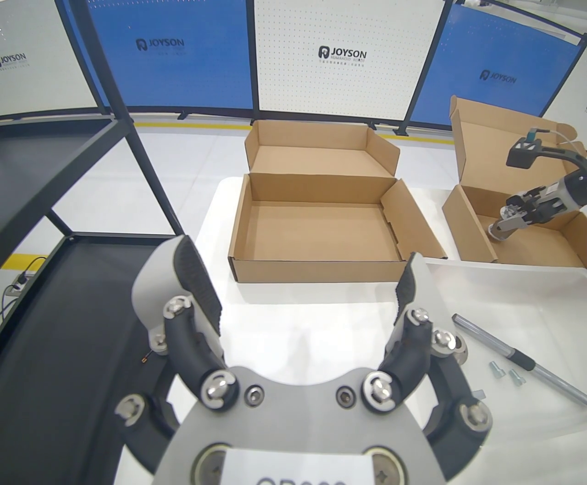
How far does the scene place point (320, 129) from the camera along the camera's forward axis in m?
0.579

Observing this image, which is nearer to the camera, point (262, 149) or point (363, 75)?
point (262, 149)

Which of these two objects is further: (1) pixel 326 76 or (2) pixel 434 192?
(1) pixel 326 76

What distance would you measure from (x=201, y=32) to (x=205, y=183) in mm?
1052

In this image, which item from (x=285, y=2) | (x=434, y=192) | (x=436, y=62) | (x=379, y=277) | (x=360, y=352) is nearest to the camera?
(x=360, y=352)

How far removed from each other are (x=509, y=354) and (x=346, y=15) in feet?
6.367

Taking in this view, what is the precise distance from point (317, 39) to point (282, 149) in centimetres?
143.0

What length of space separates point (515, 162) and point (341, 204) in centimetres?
30.3

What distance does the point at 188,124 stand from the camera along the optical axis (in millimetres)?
1927

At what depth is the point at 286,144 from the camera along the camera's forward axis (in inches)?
23.38

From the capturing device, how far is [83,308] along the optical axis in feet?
1.634

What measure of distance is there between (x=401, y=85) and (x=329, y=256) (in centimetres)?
191.1

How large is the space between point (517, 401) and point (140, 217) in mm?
1601

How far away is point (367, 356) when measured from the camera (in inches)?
11.53

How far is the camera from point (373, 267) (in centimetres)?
33.8

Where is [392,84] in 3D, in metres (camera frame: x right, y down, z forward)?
(0.767, -1.218, 1.615)

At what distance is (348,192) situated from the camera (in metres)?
0.479

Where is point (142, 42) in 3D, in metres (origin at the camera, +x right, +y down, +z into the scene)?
(-1.078, -1.440, 1.443)

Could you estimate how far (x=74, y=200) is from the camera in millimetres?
1315

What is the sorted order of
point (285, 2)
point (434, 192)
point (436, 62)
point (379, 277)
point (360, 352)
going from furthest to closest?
point (436, 62) → point (285, 2) → point (434, 192) → point (379, 277) → point (360, 352)

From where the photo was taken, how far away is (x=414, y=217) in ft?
1.302

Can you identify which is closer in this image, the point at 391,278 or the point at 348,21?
the point at 391,278

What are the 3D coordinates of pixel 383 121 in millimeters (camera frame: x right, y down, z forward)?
(767, -1037, 1818)
